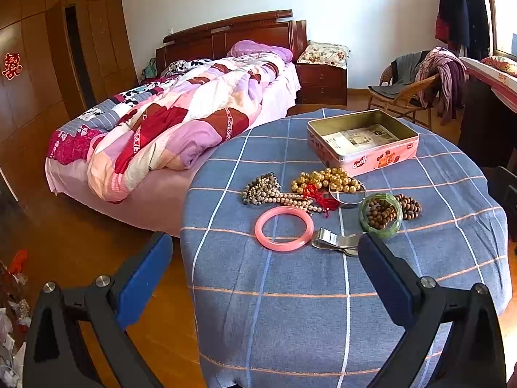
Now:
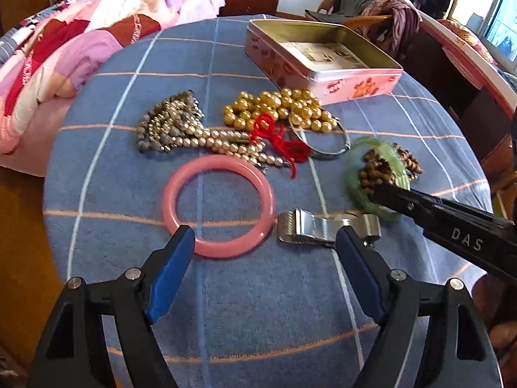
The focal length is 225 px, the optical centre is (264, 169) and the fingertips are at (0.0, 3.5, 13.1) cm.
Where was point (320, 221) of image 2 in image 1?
[335, 236]
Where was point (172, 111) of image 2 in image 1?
[262, 183]
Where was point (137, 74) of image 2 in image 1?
[239, 161]
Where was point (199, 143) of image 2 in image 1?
[277, 200]
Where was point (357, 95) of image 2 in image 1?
[381, 164]
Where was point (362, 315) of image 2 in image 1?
[354, 288]
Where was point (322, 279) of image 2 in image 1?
[333, 266]
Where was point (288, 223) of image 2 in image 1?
[316, 235]
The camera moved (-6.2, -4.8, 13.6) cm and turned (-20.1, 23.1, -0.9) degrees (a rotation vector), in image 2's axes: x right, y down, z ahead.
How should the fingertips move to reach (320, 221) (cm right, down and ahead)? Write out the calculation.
Same point in image 1: (335, 236)
Lens distortion: small
Without the rotation = (335, 236) rotated by (20.1, -23.1, 0.9) degrees = (240, 153)
Disparity in x = 240 - 320 = -80 px
Pixels from centre = 240 - 264 = -24 px
Depth = (focal length · move right - pixels from centre · move ahead) / disparity = (225 · (-6.2) - (-24) · 13.6) / (-80) = (-1395 - (-326.4)) / (-80) = -1068.6 / (-80) = 13.4 cm
Right of the camera ≈ 3.5 cm
Down from the camera ≈ 3.2 cm
From the fingertips = (right, down, depth) - fingertips = (3.5, 3.2, 13.4) - (0.0, 3.5, 13.1) = (3.5, -0.3, 0.3) cm
Would closing now pinch that exact spot? maybe
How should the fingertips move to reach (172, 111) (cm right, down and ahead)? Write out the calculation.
Same point in image 1: (262, 183)
Lens distortion: too large to triangulate
Estimated depth ≈ 16.9 cm
Right of the camera ≈ -7.6 cm
Down from the camera ≈ -4.7 cm
From the fingertips = (right, down, depth) - fingertips = (-7.6, -4.7, 16.9) - (0.0, 3.5, 13.1) = (-7.6, -8.2, 3.8) cm
Would closing now pinch that exact spot? no
